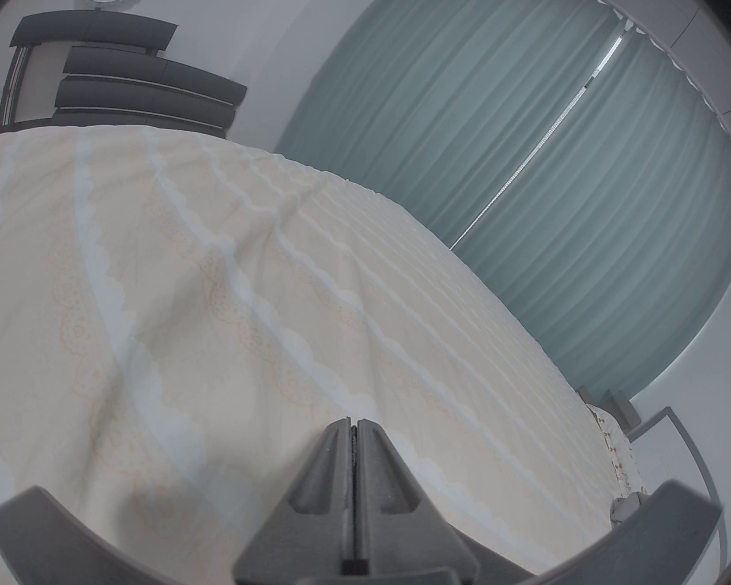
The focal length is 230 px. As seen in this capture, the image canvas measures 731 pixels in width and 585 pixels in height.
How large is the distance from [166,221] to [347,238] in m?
0.210

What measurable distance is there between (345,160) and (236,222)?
63.72 inches

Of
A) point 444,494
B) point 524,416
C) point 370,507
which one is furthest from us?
point 524,416

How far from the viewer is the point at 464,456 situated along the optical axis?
0.135 m

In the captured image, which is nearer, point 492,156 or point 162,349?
point 162,349

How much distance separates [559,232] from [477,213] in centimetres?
48.9

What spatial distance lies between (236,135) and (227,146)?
1.736 metres

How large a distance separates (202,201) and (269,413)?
0.192 m

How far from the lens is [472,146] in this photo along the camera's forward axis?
1.152 metres

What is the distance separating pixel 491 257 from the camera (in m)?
1.257

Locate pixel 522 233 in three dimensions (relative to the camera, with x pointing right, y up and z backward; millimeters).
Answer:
(895, 346, -1151)

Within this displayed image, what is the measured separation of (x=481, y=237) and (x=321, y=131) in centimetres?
138.6

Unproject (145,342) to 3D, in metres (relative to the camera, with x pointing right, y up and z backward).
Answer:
(-0.090, -0.019, -0.068)

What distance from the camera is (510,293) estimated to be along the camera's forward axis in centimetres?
124.2

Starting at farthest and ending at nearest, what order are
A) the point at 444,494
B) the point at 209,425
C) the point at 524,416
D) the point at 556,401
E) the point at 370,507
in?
the point at 556,401 → the point at 524,416 → the point at 444,494 → the point at 209,425 → the point at 370,507

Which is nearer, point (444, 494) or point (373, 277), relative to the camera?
point (444, 494)

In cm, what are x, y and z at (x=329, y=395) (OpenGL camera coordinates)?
(-1.9, -5.5, -11.4)

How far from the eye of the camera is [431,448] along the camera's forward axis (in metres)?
0.125

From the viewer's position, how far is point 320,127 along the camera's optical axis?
1.532 meters

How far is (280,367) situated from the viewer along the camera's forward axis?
109 mm

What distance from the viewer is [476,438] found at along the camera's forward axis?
0.519 feet

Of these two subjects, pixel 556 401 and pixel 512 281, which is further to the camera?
pixel 512 281

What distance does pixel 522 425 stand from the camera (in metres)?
0.226
